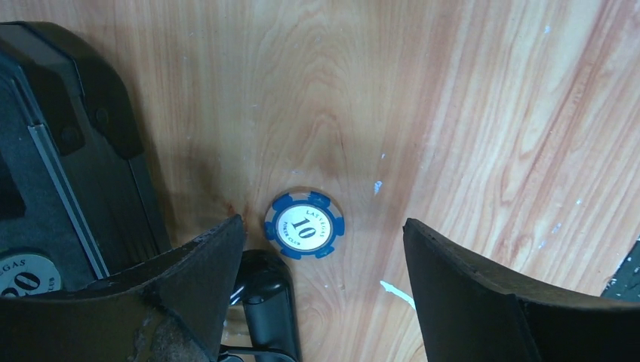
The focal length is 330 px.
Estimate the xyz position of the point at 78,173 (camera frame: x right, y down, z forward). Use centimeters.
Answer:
(-7.8, -0.3, 10.1)

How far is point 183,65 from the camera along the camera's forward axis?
0.434 ft

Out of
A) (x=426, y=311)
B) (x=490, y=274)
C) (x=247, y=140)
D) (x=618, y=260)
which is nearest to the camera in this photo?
(x=490, y=274)

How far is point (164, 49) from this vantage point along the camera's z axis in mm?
130

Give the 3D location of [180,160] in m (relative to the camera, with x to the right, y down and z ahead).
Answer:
(-0.067, -0.011, 0.151)

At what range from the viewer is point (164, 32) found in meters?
0.127

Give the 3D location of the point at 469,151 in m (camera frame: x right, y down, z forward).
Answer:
(0.064, -0.014, 0.146)

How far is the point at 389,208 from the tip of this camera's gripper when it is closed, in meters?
0.035

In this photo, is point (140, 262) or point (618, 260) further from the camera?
point (618, 260)

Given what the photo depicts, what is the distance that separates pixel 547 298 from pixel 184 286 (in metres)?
0.082

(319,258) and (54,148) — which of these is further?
(319,258)

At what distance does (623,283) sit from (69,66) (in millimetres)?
271

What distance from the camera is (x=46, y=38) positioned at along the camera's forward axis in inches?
3.89

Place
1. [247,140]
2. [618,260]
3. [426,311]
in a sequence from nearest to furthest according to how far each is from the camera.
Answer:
[426,311]
[247,140]
[618,260]

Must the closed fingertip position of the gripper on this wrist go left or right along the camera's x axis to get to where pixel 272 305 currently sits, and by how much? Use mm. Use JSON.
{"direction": "left", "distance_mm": 25}

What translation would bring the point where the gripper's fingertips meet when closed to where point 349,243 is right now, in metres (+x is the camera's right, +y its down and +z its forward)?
(0.014, 0.013, 0.020)

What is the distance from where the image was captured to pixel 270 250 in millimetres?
172

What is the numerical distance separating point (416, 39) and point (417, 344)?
175mm

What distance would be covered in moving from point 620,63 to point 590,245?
0.091m

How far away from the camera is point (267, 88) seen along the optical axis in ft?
0.445

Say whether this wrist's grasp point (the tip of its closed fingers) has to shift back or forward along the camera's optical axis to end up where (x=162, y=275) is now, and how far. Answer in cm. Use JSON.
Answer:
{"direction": "back", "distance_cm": 7.1}

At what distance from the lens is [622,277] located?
0.176 m

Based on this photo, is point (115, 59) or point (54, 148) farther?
point (115, 59)

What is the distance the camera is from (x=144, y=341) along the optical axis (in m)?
0.066

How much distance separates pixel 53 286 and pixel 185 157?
7.2 centimetres

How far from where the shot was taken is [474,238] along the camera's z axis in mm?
167

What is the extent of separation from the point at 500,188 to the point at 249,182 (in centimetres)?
11.9
